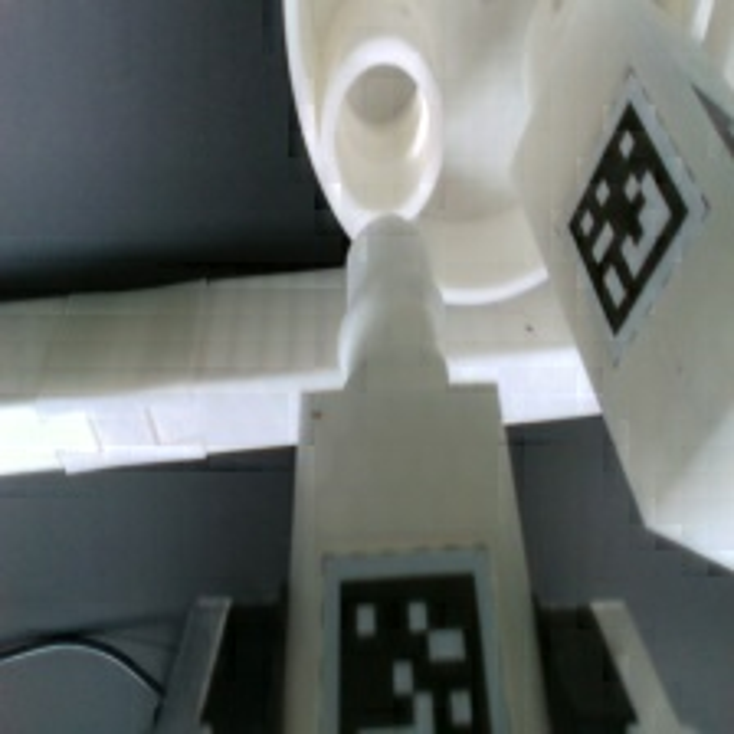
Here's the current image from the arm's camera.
Q1. distance from camera to the spot at pixel (63,309) in metres? Round it.
A1. 0.19

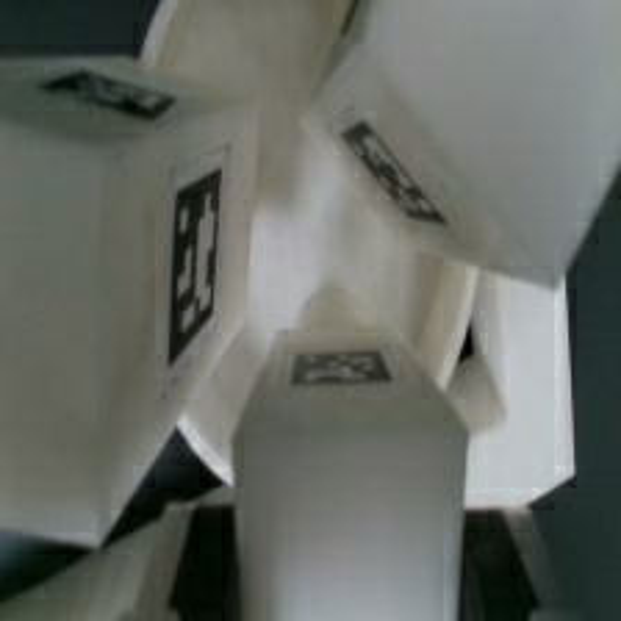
Q2. distance from camera to the spot at pixel (26,253) in metres? Round it.
A2. 0.06

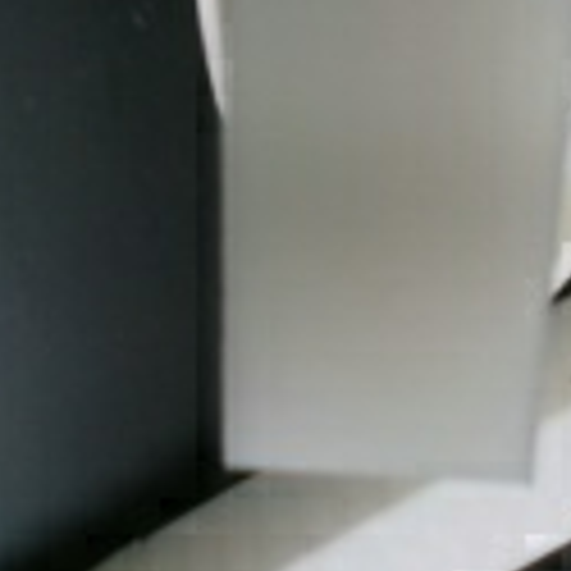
Q3. distance from camera to the spot at pixel (344,34) in metres? Round it.
A3. 0.07

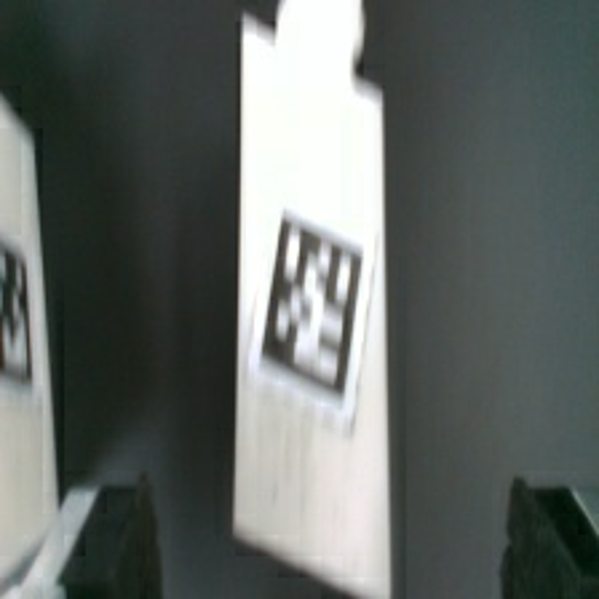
Q4. distance from camera to the spot at pixel (127,242) in metres? Round it.
A4. 0.13

